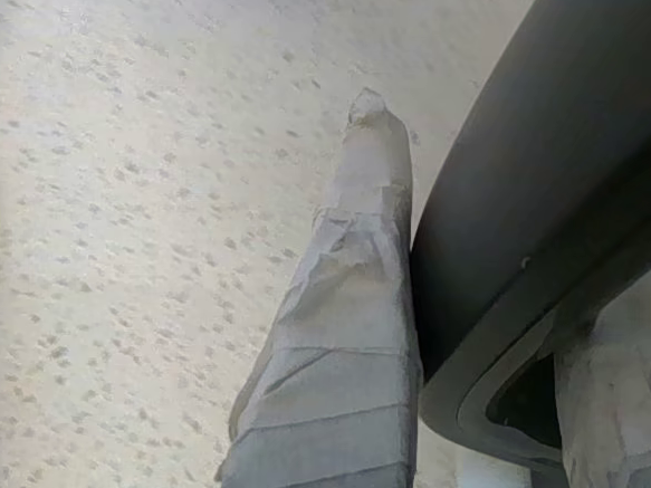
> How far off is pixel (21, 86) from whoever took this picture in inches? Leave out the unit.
11.2
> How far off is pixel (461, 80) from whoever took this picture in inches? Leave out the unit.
11.3
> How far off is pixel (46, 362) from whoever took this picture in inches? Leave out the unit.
9.3
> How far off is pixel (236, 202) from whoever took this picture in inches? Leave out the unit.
10.3
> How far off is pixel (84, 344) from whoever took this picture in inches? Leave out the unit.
9.4
